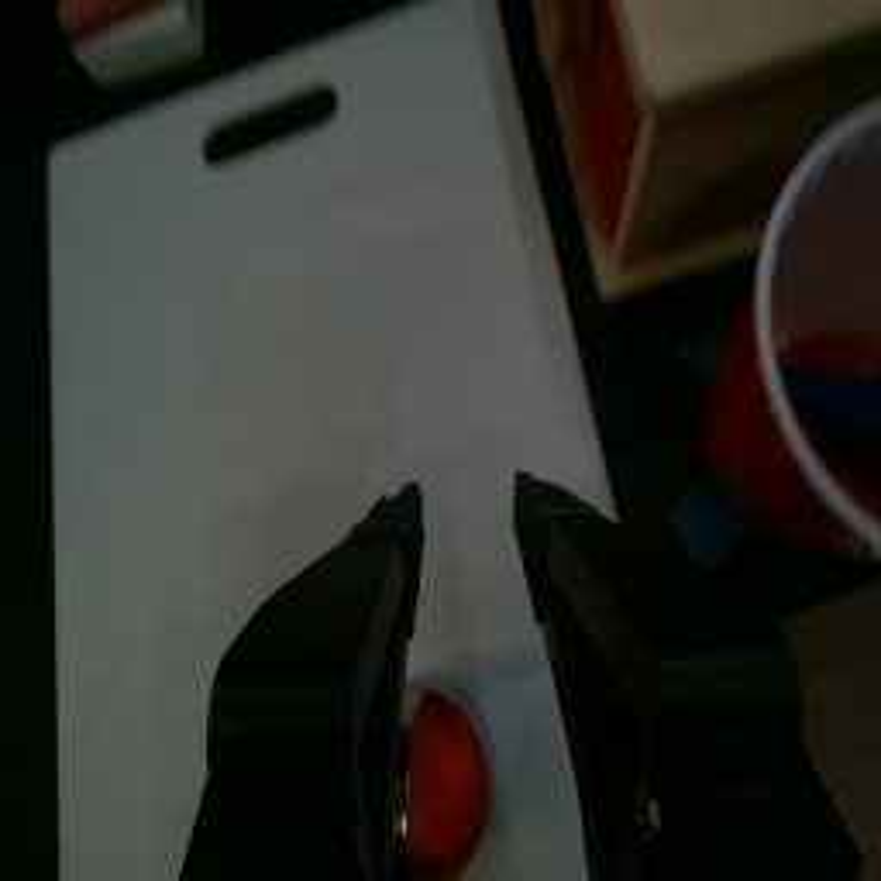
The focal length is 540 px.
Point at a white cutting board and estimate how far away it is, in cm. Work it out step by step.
Position in the image: (249, 352)
Edges: (57, 447), (597, 438)
Apparent size = √((597 − 57)² + (447 − 438)²) = 540 px
Actual size ≈ 27.1 cm
Depth = focal length × actual size / apparent size = 540 × 27.1 / 540 = 27.1 cm
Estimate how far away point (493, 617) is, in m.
0.226
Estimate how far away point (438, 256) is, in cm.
26.3
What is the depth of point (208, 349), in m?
0.274
